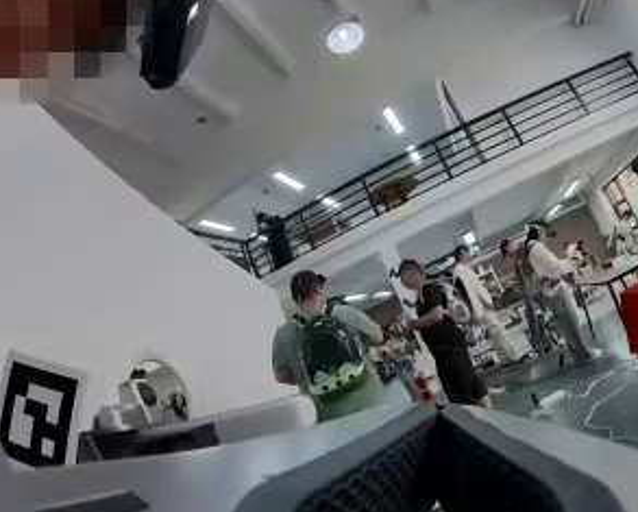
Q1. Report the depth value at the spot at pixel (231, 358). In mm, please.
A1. About 2741mm

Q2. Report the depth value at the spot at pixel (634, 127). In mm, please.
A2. About 3139mm

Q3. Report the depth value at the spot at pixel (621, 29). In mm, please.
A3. About 3142mm

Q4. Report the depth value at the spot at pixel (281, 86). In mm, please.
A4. About 6315mm

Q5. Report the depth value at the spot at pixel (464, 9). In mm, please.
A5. About 4768mm

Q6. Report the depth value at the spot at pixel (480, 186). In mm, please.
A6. About 4316mm

